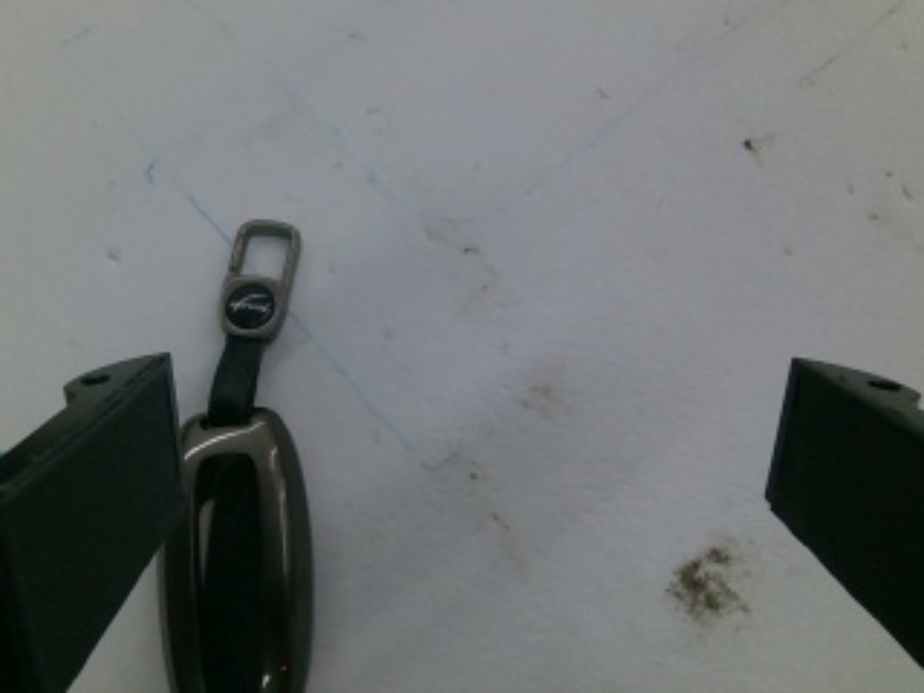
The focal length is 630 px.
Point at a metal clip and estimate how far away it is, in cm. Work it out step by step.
Pixel: (252, 295)
Opposite edges: (229, 272), (291, 287)
Apparent span = √((291 - 229)² + (287 - 272)²) = 64 px
True span ≈ 2.1 cm
Depth = focal length × true span / apparent span = 630 × 2.1 / 64 = 20.7 cm
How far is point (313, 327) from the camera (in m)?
0.205
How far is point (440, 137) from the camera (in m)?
0.229
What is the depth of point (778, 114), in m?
0.236
